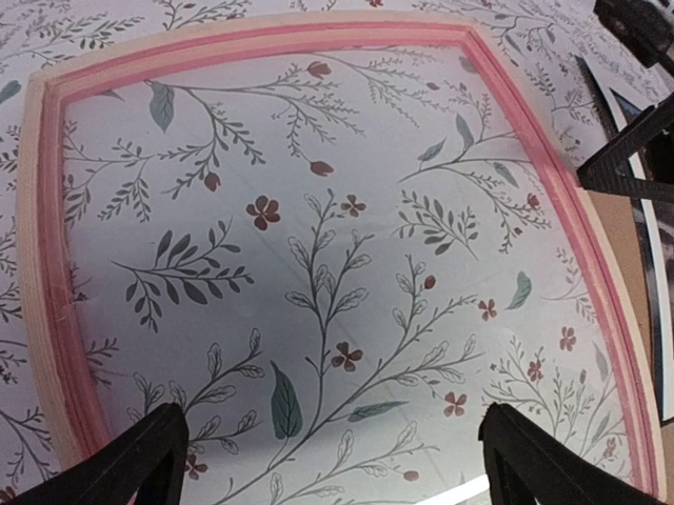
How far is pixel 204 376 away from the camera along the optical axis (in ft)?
0.47

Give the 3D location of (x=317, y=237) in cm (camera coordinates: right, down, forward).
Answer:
(-0.8, -0.5, 17.4)

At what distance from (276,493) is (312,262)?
0.11 m

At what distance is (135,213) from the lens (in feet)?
0.52

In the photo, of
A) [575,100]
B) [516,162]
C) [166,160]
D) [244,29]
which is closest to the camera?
[166,160]

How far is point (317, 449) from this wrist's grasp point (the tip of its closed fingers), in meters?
0.06

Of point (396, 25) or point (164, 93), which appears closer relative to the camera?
point (164, 93)

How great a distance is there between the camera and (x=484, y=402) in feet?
0.54

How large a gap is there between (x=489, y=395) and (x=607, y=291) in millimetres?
120

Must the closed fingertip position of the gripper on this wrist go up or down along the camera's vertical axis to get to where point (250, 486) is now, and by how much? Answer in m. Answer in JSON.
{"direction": "down", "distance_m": 0.054}

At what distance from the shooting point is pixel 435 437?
0.15 m

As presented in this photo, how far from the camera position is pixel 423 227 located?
0.620 ft

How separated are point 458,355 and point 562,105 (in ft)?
0.83

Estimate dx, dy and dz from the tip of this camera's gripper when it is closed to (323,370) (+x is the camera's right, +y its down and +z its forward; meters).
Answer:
(-0.005, 0.004, 0.061)

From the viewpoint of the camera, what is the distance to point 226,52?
193mm

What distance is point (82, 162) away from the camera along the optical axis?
6.23 inches

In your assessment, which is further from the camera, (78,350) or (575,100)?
(575,100)

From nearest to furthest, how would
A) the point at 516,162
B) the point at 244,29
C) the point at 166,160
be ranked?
the point at 166,160 → the point at 244,29 → the point at 516,162

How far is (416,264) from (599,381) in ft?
0.53

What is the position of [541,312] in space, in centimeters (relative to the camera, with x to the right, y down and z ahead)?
(12.6, 4.0, 19.0)

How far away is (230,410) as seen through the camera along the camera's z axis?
14.1 centimetres

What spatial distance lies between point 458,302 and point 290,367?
92mm

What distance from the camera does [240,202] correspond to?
171 mm

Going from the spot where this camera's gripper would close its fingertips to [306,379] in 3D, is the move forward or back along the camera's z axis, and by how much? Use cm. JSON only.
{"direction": "forward", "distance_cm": 5.9}

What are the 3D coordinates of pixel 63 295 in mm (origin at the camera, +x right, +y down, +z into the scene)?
(-126, 22, 134)

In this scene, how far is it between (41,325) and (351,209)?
0.531 ft

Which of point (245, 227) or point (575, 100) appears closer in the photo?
point (245, 227)
